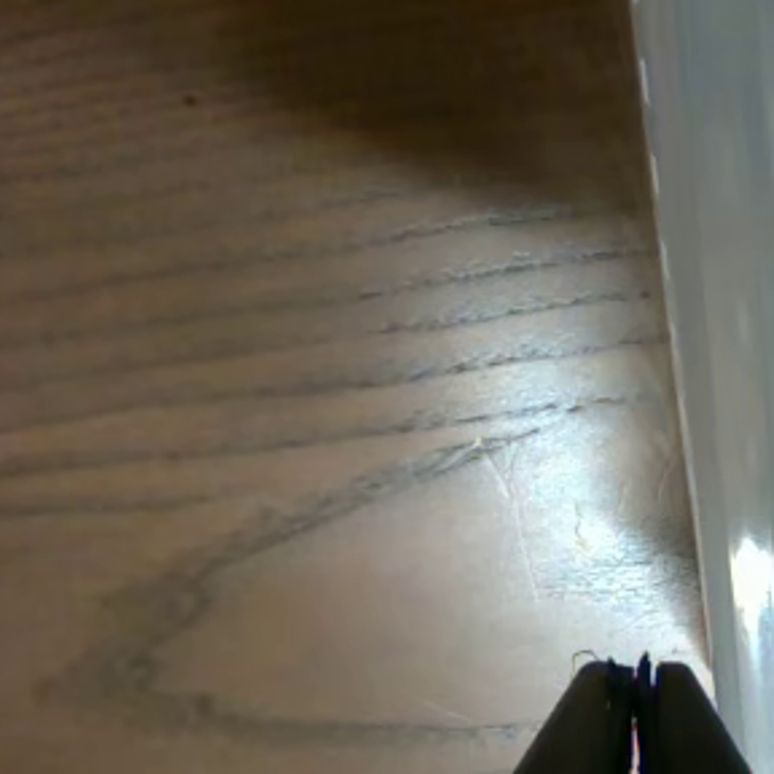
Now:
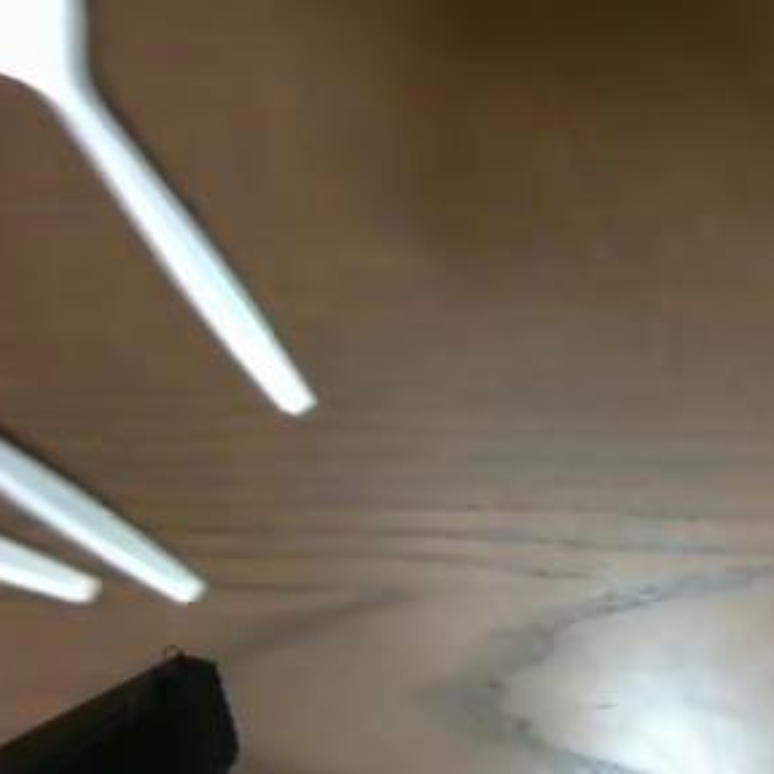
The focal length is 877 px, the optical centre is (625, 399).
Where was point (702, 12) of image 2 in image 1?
out of view
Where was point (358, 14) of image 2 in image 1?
out of view
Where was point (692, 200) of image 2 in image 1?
out of view
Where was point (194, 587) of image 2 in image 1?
out of view
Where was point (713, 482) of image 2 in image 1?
[381, 322]
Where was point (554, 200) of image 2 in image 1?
out of view
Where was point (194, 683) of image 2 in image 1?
on the gripper
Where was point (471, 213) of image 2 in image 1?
out of view
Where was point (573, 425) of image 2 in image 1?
[108, 269]
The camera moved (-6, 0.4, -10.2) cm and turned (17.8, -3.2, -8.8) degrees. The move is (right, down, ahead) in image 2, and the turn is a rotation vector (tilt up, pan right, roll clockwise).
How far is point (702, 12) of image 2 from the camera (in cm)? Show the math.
Same point in image 1: out of view, so can't triangulate
Depth ≈ 23.3 cm
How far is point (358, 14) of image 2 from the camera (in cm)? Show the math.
Same point in image 1: out of view, so can't triangulate
Depth ≈ 22.9 cm
